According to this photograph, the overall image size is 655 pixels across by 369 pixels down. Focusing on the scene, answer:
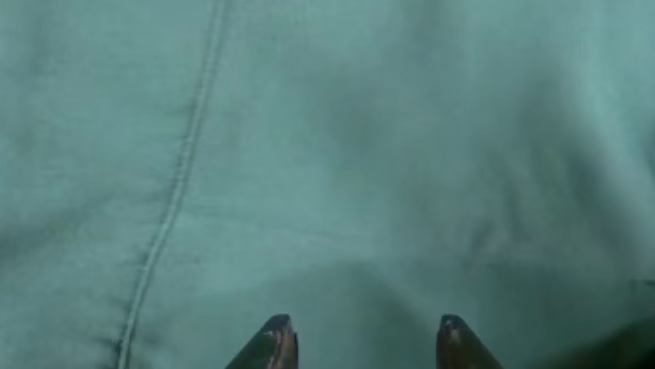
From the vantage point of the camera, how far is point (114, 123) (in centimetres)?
15.4

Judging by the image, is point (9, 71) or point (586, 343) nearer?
point (9, 71)

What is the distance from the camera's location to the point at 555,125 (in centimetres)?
18.2

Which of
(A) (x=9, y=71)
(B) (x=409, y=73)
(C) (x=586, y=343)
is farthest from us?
(C) (x=586, y=343)

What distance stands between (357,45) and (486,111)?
4.8 cm

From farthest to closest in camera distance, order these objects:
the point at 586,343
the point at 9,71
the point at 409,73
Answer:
the point at 586,343
the point at 409,73
the point at 9,71

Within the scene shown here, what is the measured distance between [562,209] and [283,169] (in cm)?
9.6

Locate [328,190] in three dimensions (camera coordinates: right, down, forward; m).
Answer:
(0.001, 0.002, 0.169)

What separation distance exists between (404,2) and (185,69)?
0.226ft

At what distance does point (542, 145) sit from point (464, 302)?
0.058m

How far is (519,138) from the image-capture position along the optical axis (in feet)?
0.595

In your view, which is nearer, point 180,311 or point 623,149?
point 180,311

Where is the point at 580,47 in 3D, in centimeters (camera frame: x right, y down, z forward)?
(8.6, -4.7, 18.1)

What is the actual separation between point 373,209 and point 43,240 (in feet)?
0.297

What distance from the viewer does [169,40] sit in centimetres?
15.6

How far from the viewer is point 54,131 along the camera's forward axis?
0.151 meters

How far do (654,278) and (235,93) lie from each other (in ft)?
0.527

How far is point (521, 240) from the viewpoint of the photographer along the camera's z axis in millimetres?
185

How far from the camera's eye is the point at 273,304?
0.167 metres

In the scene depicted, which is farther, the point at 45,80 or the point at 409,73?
the point at 409,73

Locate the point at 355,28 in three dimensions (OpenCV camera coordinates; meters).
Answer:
(0.009, -0.047, 0.166)

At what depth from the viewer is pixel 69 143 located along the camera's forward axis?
0.152 metres

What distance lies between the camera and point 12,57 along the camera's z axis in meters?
0.148
